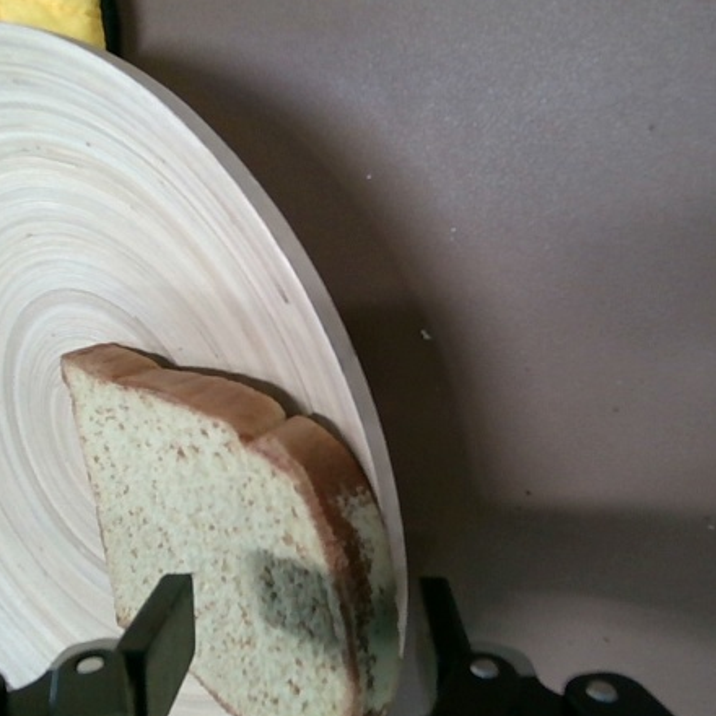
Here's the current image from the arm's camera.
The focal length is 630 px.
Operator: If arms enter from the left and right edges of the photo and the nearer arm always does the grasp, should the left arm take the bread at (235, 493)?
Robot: yes
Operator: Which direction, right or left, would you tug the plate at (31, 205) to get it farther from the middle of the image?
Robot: left
